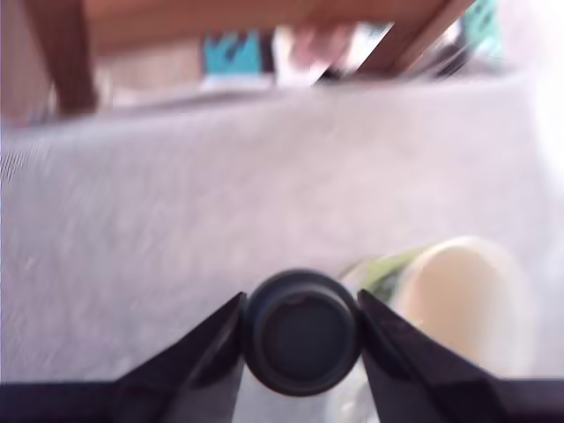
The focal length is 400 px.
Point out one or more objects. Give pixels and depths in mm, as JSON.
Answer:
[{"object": "cup", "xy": [450, 300], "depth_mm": 244}, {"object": "grey table", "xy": [220, 194], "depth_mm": 208}, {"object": "capsule", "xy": [302, 332], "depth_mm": 110}]

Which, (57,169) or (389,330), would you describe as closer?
(389,330)

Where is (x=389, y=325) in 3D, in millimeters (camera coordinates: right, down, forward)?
(27, 30, 103)

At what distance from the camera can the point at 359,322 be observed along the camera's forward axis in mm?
113

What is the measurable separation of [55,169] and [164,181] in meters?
0.048

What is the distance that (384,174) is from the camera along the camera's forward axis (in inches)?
9.67

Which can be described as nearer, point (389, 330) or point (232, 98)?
point (389, 330)

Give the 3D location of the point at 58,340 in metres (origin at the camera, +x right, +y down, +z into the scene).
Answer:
(-0.103, 0.059, 0.182)

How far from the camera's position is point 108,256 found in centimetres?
19.0

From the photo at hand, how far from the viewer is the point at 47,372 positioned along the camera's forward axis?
0.179 m

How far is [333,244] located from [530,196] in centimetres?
16.4

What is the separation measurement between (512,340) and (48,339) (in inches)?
9.43

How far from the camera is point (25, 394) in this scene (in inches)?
2.24

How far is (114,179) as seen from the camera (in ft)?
0.625

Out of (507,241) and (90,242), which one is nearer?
(90,242)

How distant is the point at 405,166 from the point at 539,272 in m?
0.137

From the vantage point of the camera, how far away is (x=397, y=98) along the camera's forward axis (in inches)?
9.91

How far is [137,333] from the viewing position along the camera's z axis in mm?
193
